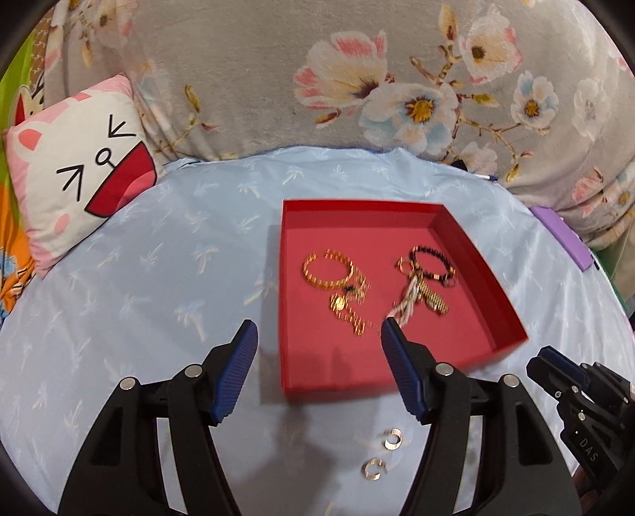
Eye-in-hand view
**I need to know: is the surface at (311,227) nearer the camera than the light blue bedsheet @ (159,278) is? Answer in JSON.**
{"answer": false}

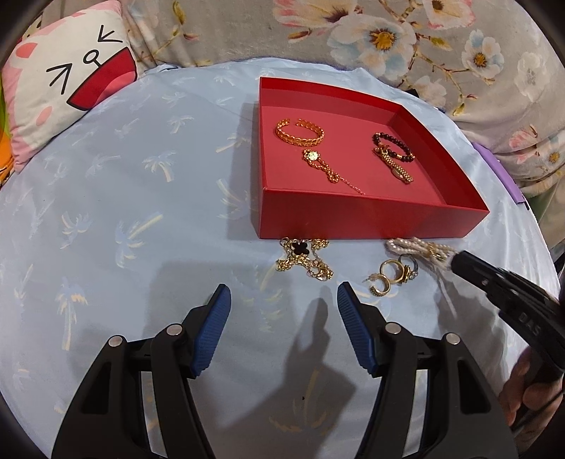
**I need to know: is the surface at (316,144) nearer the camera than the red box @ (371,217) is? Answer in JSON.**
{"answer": false}

